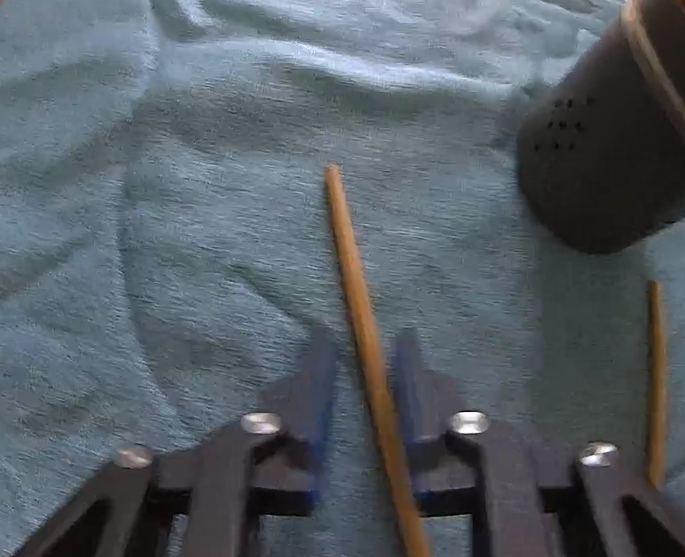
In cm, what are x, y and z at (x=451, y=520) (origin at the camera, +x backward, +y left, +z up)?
(-12.2, -3.5, -8.3)

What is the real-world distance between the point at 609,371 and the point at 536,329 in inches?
1.63

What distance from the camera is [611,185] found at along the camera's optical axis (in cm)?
11.9

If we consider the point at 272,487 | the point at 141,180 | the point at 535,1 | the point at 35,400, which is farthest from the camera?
the point at 535,1

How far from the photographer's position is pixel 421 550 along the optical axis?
0.377 feet

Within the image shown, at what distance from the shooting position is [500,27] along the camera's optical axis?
0.188m

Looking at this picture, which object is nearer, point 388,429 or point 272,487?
point 272,487

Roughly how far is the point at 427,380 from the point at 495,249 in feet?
0.235

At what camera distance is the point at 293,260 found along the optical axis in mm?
138

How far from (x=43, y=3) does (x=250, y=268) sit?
7.82 inches

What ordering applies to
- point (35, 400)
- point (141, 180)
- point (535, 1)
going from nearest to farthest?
point (35, 400) → point (141, 180) → point (535, 1)

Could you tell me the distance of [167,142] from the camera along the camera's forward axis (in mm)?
141

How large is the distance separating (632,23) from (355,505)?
16.9cm

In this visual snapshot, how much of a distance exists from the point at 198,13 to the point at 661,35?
187 millimetres

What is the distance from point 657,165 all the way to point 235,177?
0.140 metres

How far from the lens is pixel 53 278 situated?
12.2cm

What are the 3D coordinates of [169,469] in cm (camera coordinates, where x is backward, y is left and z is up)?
(-7.4, 3.5, -3.9)

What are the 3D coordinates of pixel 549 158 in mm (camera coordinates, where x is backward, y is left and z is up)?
(-141, -78, 44)

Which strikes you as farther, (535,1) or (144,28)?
(535,1)

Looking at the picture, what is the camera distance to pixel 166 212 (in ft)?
0.442

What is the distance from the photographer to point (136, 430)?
11.5 cm

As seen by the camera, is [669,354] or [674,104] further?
[669,354]

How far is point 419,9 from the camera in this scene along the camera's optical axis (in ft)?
0.596
